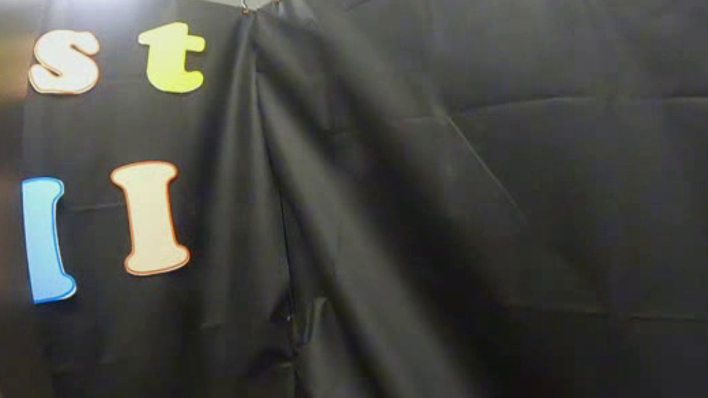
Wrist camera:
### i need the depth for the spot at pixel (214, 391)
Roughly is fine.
101 cm.

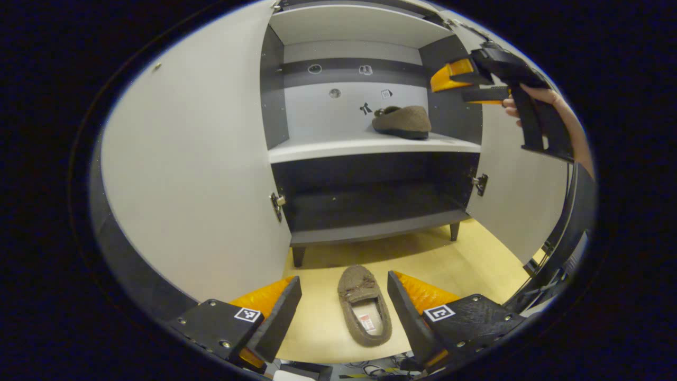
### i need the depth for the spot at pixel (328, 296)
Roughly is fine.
30 cm.

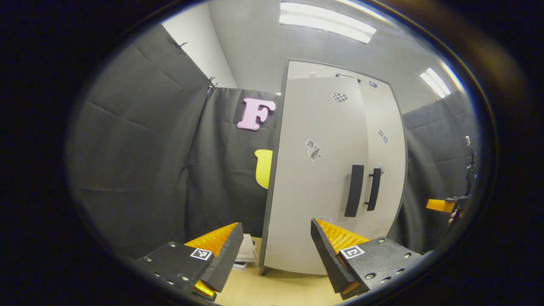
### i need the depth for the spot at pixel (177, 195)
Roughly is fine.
74 cm.

